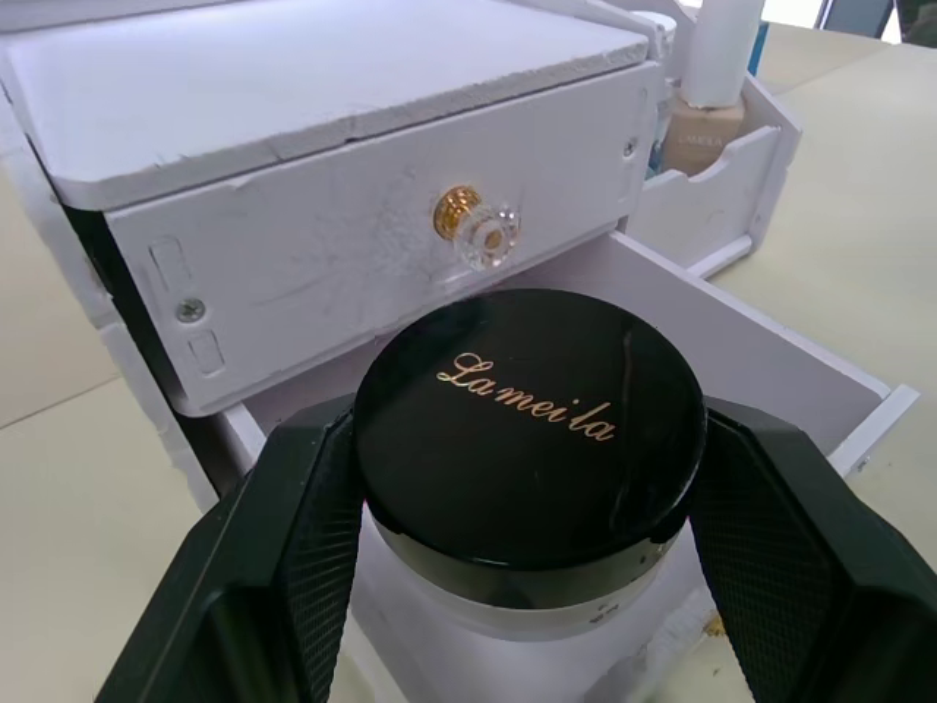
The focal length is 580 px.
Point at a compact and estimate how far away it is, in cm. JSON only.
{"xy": [529, 426], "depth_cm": 8.1}
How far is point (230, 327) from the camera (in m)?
0.120
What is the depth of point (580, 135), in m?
0.162
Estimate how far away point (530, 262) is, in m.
0.173
